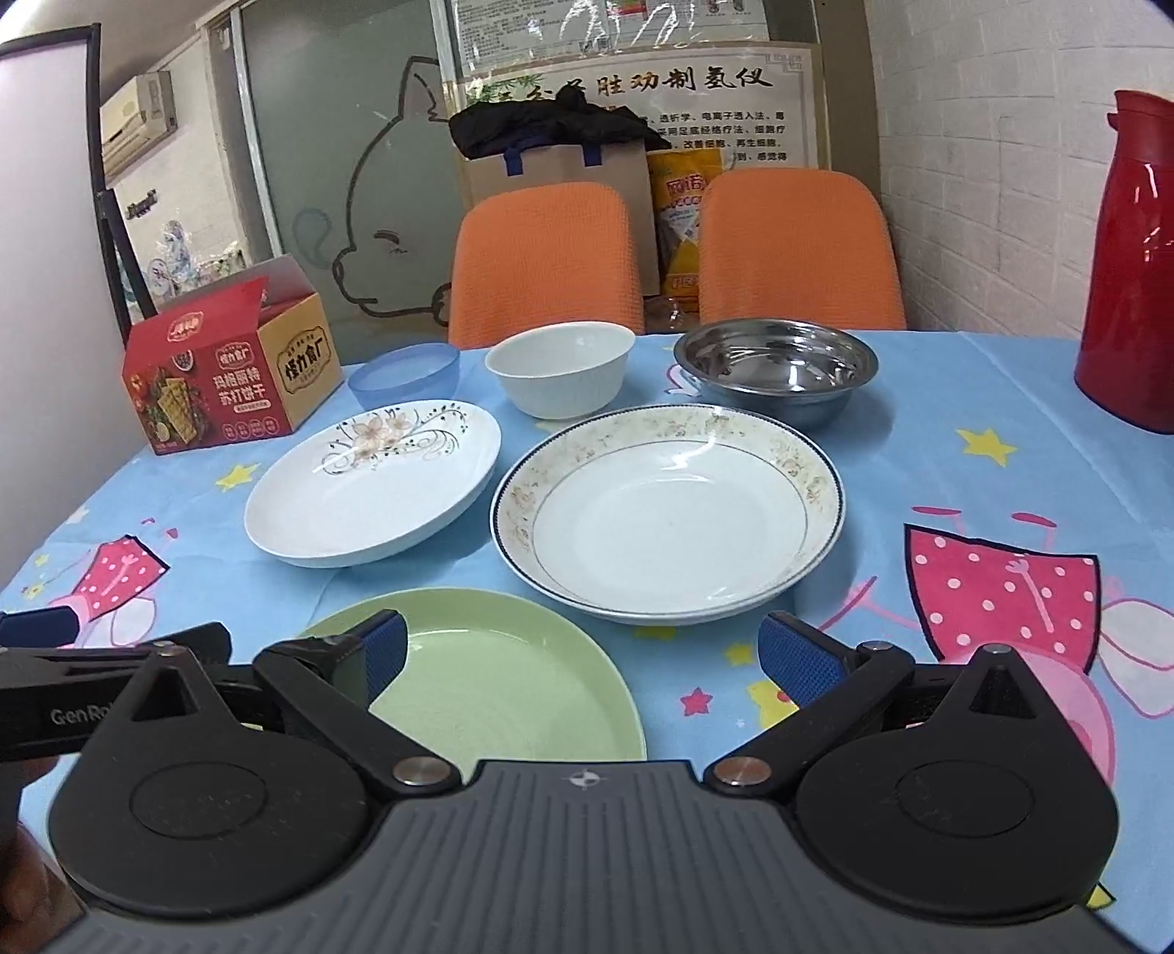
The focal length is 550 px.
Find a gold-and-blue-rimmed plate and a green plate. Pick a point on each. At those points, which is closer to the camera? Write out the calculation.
Gold-and-blue-rimmed plate: at (668, 514), depth ≈ 30.1 cm
Green plate: at (507, 683), depth ≈ 21.8 cm
Comparison: 21.8 < 30.1
Answer: green plate
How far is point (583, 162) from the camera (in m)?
1.087
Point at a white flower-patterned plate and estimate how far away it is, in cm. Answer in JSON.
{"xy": [375, 485], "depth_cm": 36.9}
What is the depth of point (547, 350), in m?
0.459
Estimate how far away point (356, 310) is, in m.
1.621
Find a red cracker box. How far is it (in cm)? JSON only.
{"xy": [228, 368], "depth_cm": 43.7}
